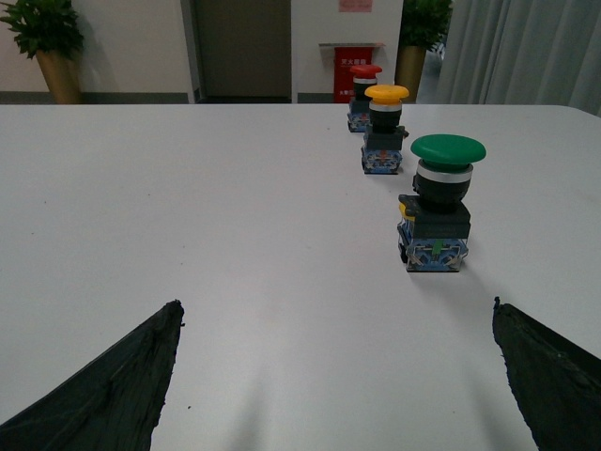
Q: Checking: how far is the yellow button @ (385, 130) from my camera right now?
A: 340 mm
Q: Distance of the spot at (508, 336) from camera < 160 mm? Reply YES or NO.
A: YES
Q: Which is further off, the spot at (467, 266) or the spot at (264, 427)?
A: The spot at (467, 266)
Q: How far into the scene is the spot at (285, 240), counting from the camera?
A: 270 mm
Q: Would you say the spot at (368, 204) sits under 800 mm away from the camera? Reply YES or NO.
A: YES
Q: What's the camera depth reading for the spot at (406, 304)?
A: 212 mm
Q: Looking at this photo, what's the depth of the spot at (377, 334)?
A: 194 mm
